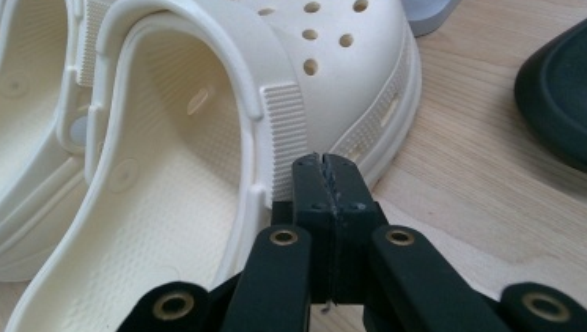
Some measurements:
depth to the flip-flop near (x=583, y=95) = 14.8 centimetres
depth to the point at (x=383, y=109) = 15.5 centimetres
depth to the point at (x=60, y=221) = 17.1 centimetres
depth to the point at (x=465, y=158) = 17.2 centimetres
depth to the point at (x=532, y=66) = 16.3 centimetres
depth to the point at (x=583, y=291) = 13.6 centimetres
